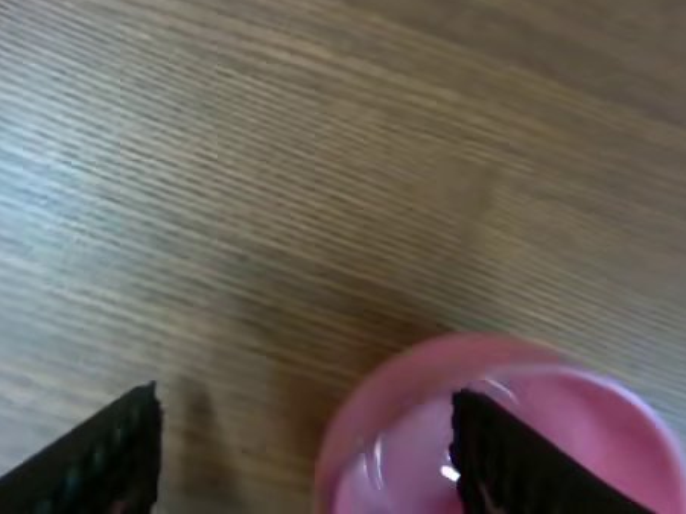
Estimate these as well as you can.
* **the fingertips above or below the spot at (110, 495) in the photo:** above
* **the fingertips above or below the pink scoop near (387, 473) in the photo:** above
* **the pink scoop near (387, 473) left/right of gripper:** right
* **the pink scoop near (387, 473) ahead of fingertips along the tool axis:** 16 mm
